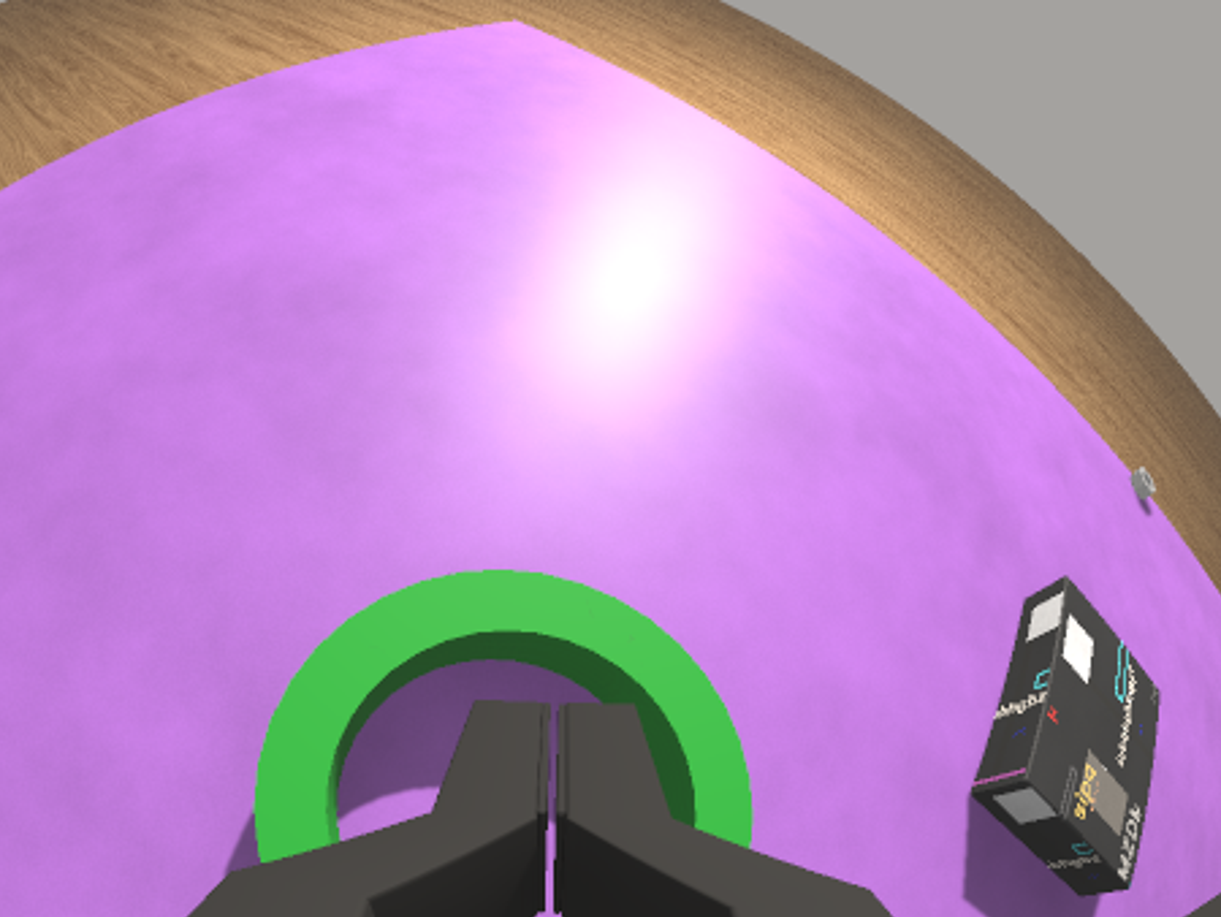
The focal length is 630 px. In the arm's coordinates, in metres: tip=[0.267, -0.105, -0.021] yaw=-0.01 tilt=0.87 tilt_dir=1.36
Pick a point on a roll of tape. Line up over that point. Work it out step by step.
Roll of tape: at (508, 633)
Going straight down, the gripper lands at: (485, 789)
Offset right in the image ≈ 0.000 m
Offset up in the image ≈ 0.032 m
Image right, in the arm's axes = (cos(yaw), sin(yaw)) = (cos(-0.01), sin(-0.01)) = (1.000, -0.010)
Image up, in the arm's axes = (-sin(yaw), cos(yaw)) = (0.010, 1.000)
Move = offset right · image right + offset up · image up = 0.000 · (1.000, -0.010) + 0.032 · (0.010, 1.000) = (0.000, 0.032) m
Goal = tip + move = (0.267, -0.105) + (0.000, 0.032) = (0.267, -0.073) m
Length of the move = √(0.000² + 0.032²) = 0.032 m
Already lined up (within 0.02 m)? 0.032 ≥ 0.02, so no
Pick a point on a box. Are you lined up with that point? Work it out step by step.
Box: at (1073, 744)
Going straight down, the gripper lands at: (485, 789)
Offset right in the image ≈ 0.191 m
Offset up in the image ≈ -0.001 m
Image right, in the arm's axes = (cos(yaw), sin(yaw)) = (cos(-0.01), sin(-0.01)) = (1.000, -0.010)
Image up, in the arm's axes = (-sin(yaw), cos(yaw)) = (0.010, 1.000)
Move = offset right · image right + offset up · image up = 0.191 · (1.000, -0.010) + (-0.001) · (0.010, 1.000) = (0.191, -0.003) m
Goal = tip + move = (0.267, -0.105) + (0.191, -0.003) = (0.458, -0.108) m
Length of the move = √(0.191² + (-0.003)²) = 0.191 m
Lined up (within 0.02 m)? 0.191 ≥ 0.02, so no
